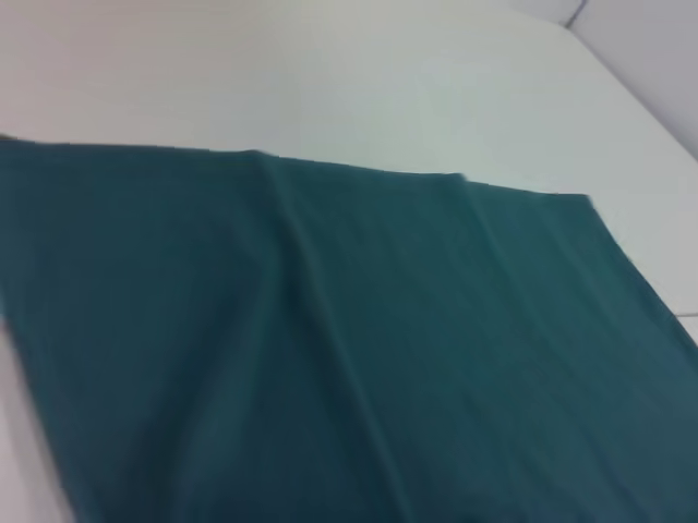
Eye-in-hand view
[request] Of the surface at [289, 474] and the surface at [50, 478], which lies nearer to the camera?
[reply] the surface at [50, 478]
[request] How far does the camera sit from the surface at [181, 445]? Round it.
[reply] 29 cm
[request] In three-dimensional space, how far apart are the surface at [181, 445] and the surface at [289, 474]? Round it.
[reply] 5 cm
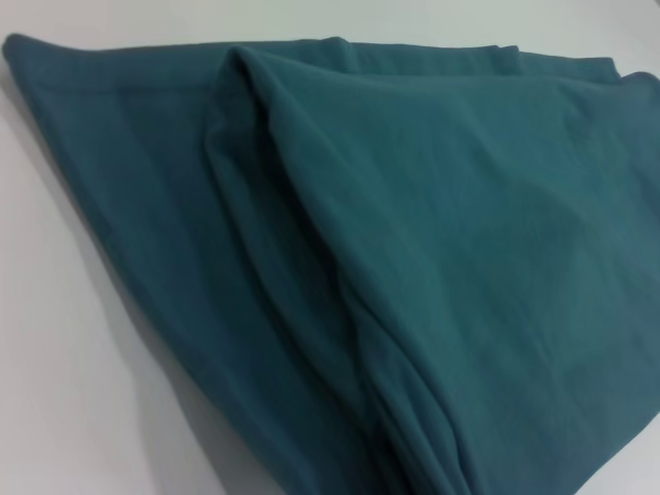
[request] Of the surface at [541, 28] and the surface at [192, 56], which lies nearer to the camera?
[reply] the surface at [192, 56]
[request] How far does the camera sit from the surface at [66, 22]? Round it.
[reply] 27 cm
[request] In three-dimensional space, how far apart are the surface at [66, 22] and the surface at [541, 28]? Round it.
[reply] 43 cm
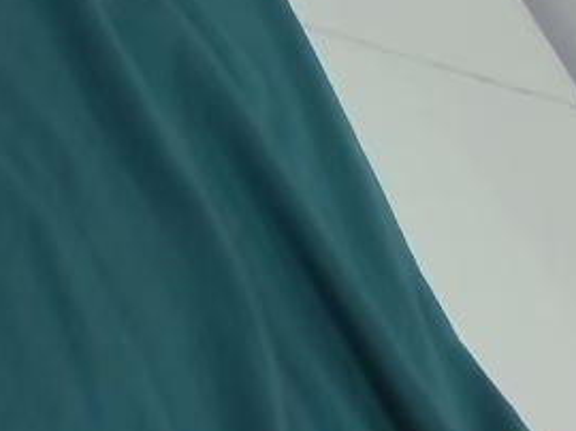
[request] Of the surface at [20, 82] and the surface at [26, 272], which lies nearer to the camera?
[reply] the surface at [26, 272]
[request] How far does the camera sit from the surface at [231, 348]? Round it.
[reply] 40 cm
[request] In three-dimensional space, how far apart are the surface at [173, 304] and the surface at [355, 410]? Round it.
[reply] 8 cm
